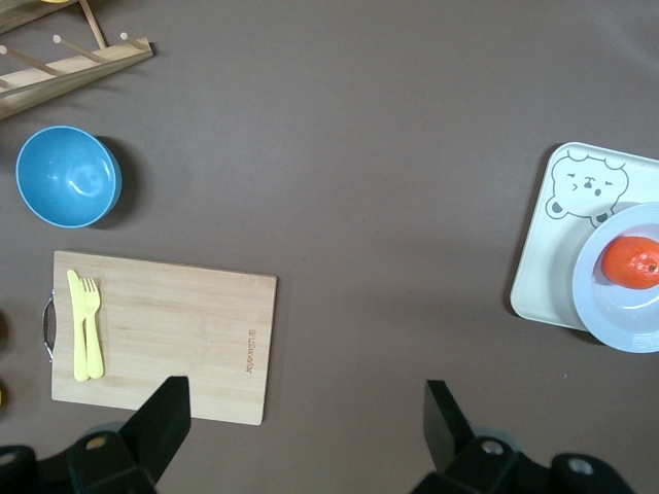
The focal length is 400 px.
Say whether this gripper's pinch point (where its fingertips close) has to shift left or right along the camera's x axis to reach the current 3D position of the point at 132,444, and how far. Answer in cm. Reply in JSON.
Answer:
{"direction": "left", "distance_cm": 4.7}

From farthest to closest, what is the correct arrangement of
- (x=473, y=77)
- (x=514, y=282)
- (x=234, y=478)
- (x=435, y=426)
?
(x=234, y=478) > (x=514, y=282) > (x=473, y=77) > (x=435, y=426)

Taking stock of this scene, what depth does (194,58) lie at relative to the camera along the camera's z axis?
0.558m

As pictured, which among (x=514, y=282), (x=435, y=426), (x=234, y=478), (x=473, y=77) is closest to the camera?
(x=435, y=426)

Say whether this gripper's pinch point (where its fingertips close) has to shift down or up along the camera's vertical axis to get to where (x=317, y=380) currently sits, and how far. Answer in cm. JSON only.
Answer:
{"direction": "down", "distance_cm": 14.0}

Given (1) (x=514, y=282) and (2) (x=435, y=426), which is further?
(1) (x=514, y=282)

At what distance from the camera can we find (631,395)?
0.630m

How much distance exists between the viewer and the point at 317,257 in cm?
59.9

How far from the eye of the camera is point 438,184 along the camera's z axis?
585 mm

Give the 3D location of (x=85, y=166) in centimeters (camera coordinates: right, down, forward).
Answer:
(-35.2, -12.2, 56.4)

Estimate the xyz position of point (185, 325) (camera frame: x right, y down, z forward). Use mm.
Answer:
(-221, 112, 600)

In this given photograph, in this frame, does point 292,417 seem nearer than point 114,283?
No

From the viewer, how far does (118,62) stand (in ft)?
1.770

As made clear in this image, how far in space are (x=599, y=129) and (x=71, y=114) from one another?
2.508 ft

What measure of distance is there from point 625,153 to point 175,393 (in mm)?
679

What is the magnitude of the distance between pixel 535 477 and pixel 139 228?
604 mm

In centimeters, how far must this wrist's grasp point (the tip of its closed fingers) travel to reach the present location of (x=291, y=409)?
50.7

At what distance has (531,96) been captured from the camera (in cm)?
56.7

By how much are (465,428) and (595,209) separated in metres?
0.599

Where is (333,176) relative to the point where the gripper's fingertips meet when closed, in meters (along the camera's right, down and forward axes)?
(0.011, -0.171, 0.418)

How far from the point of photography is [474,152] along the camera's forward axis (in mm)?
579

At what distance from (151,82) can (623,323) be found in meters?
0.783

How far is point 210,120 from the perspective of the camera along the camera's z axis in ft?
1.873

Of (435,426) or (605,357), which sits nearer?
(435,426)

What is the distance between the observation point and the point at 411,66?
1.839 feet

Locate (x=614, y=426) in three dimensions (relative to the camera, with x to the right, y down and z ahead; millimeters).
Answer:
(453, 282, 637)

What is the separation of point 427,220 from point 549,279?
207mm
